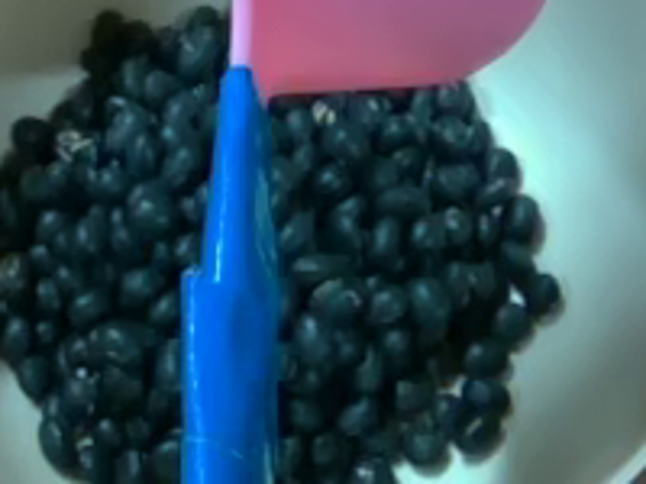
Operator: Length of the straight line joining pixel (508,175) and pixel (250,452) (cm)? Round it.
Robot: 17
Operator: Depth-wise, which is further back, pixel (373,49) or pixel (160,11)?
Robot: pixel (160,11)
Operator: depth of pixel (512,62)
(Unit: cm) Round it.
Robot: 24
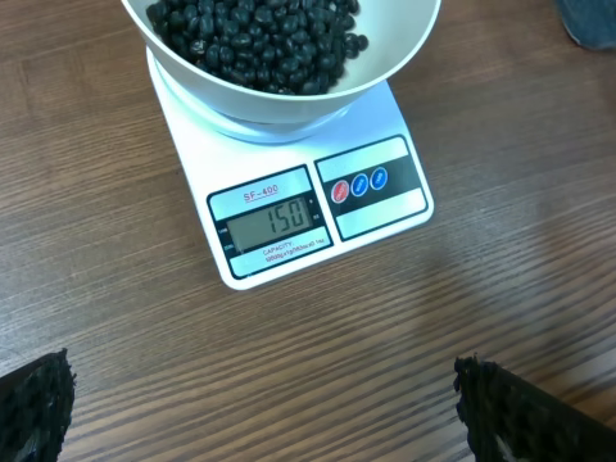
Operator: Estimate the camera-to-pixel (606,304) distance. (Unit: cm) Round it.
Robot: 33
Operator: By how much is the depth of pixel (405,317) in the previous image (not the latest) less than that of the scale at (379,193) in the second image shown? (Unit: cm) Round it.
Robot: 6
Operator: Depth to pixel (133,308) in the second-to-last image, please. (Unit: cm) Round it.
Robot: 22
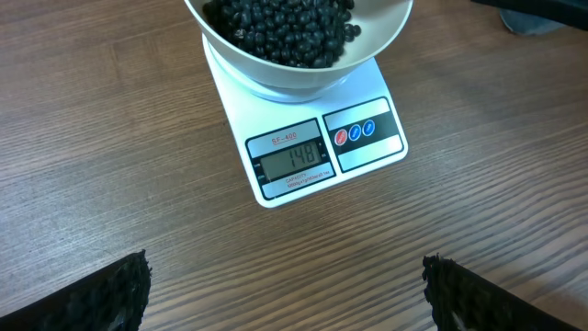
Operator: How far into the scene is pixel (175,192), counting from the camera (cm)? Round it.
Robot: 26
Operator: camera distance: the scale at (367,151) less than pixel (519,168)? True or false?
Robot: True.
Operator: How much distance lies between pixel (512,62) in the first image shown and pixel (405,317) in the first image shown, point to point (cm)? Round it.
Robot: 7
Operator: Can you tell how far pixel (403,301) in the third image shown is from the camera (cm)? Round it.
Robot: 27
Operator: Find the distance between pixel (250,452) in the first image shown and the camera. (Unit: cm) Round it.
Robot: 8
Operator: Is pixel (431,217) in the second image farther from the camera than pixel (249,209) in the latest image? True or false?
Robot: True.
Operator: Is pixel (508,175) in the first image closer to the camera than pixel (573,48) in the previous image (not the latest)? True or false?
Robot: True.
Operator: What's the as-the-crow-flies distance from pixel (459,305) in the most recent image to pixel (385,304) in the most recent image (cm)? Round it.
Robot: 21
